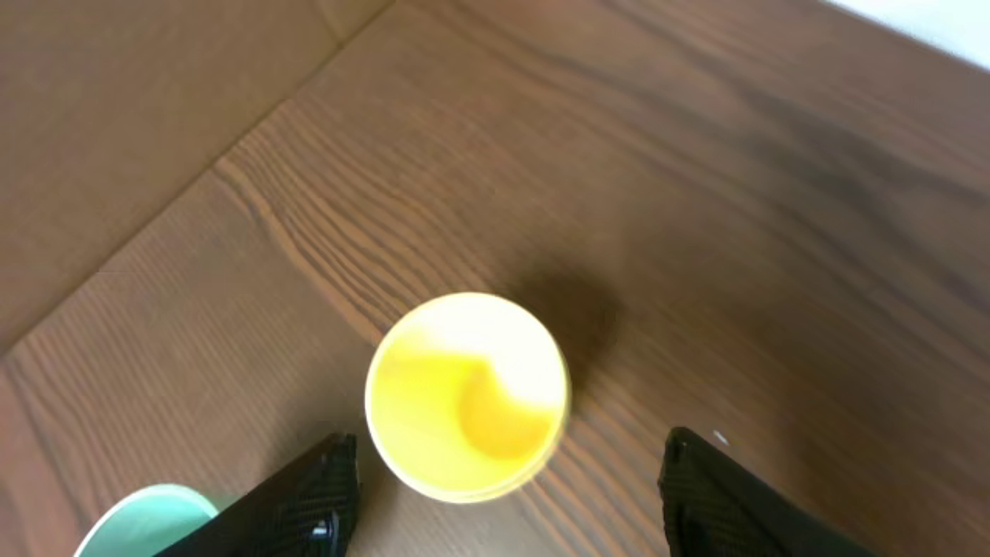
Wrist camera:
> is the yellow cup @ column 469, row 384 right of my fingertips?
No.
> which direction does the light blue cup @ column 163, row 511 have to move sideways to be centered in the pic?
right
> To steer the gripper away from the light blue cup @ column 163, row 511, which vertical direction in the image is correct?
up
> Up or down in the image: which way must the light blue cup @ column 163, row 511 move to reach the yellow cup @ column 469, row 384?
up
